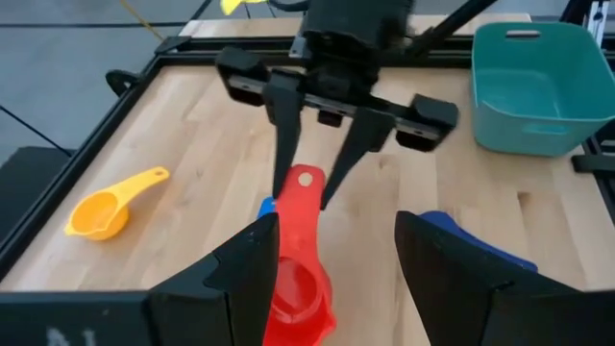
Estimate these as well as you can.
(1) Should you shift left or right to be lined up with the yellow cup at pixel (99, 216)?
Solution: Left, judging by the image.
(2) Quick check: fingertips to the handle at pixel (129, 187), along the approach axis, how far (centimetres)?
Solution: About 29.2 centimetres along the axis.
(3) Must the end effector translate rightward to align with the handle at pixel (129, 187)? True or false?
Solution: false
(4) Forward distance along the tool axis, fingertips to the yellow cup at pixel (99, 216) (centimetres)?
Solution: 27.7 centimetres more.
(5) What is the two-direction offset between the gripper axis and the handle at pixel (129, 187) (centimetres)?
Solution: To center the handle at pixel (129, 187) on the tool axis, the gripper moves 25.7 centimetres to the left and 10.3 centimetres down.
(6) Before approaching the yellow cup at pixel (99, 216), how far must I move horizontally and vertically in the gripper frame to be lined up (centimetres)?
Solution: It's 29.7 centimetres to the left and 14.0 centimetres down in the gripper's frame.
